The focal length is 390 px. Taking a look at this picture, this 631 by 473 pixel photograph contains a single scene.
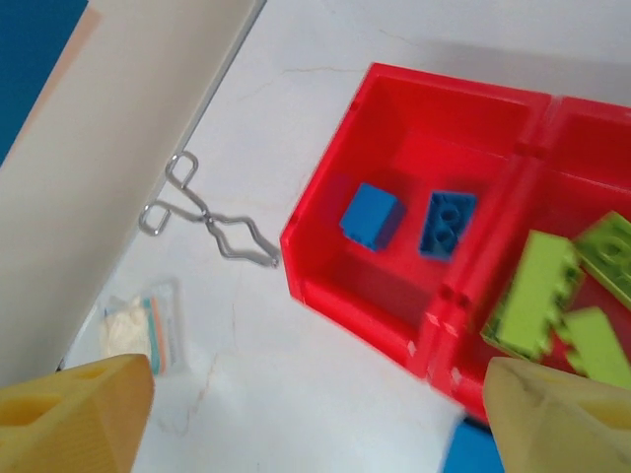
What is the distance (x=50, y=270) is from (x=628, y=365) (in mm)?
560

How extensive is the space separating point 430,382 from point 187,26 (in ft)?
1.601

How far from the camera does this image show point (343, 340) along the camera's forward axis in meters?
0.313

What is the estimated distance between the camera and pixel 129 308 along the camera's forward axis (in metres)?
0.424

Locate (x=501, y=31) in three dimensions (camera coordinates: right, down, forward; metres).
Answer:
(0.155, -0.170, 0.317)

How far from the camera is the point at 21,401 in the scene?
72 millimetres

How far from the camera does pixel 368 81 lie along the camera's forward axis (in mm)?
272

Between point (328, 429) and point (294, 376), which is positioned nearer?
point (328, 429)

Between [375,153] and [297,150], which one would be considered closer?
[375,153]

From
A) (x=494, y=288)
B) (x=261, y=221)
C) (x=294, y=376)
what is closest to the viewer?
(x=494, y=288)

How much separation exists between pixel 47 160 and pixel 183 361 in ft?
0.880

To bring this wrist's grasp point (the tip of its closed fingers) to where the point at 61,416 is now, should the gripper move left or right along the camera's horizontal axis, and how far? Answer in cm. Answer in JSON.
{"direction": "left", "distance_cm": 4.3}

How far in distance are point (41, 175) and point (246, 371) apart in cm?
31.5

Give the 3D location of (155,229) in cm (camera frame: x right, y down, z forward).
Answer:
(-18.4, -0.9, 44.9)

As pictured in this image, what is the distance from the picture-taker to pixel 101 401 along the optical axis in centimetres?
7.4

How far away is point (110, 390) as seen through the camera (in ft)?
0.254

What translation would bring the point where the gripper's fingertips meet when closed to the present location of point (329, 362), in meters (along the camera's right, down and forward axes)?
(0.012, 0.068, 0.219)

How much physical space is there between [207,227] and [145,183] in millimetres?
151

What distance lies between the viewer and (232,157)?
1.394 feet

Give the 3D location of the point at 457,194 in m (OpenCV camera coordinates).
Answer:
(0.103, -0.030, 0.275)

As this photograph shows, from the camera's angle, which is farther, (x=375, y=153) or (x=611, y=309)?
(x=375, y=153)

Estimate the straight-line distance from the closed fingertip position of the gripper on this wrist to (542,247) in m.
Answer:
0.174

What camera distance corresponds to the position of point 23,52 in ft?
1.219

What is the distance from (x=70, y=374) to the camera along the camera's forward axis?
79 mm

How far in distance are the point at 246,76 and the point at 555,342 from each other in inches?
15.68

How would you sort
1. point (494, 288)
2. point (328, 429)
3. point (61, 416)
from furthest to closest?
1. point (328, 429)
2. point (494, 288)
3. point (61, 416)

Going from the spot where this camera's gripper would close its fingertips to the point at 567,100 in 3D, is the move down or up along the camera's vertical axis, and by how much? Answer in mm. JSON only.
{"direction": "up", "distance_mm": 108}
